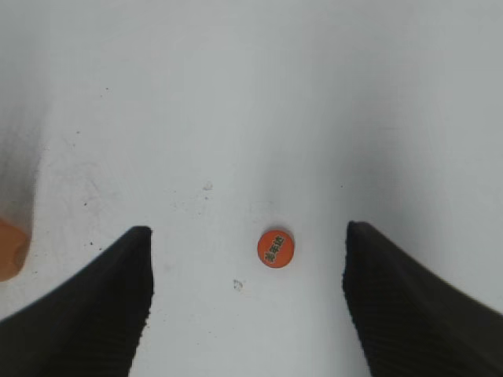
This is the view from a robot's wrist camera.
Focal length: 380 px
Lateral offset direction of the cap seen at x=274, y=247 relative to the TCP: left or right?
From what I can see, right.
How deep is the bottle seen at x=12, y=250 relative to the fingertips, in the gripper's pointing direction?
Looks like 0.173 m.
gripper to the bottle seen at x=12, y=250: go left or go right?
Left, no doubt.
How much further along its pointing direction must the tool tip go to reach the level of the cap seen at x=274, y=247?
0.148 m along the approach axis.
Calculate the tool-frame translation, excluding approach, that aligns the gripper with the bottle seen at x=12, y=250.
It's 0.194 m left and 0.117 m down.
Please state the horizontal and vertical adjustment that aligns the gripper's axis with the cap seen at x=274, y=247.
The gripper should go 0.022 m right and 0.101 m down.
